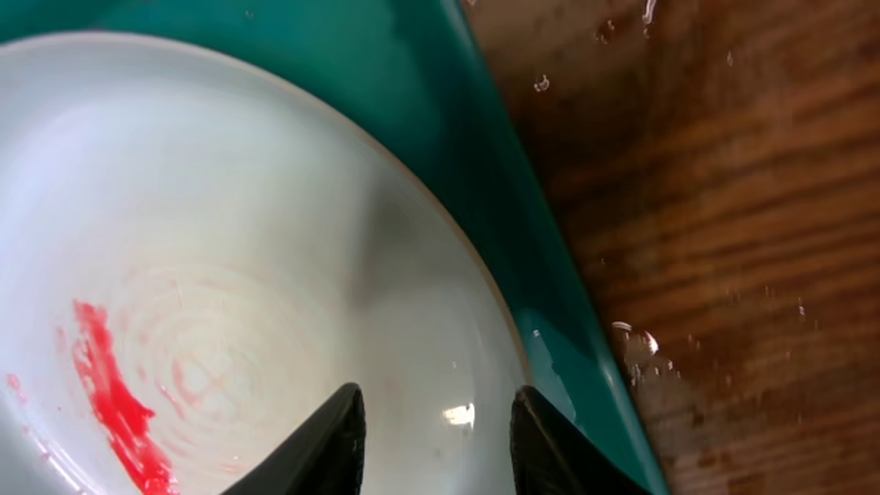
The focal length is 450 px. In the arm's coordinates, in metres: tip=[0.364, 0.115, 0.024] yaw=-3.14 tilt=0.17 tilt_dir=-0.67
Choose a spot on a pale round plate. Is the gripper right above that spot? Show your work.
Pale round plate: pixel (215, 215)
Spot straight below the gripper: (447, 350)
Gap right in the image ≈ -0.059 m
Gap up in the image ≈ 0.035 m
Image right, in the arm's axes = (cos(yaw), sin(yaw)) = (cos(-3.14), sin(-3.14)) = (-1.000, -0.002)
Image up, in the arm's axes = (-sin(yaw), cos(yaw)) = (0.002, -1.000)
Move = gap right × image right + gap up × image up = -0.059 × (-1.000, -0.002) + 0.035 × (0.002, -1.000) = (0.059, -0.035) m
Goal = tip + move = (0.364, 0.115) + (0.059, -0.035) = (0.423, 0.080) m
Length of the move = √(0.059² + (-0.035)²) = 0.069 m
Lined up (within 0.02 m)? 0.069 ≥ 0.02, so no
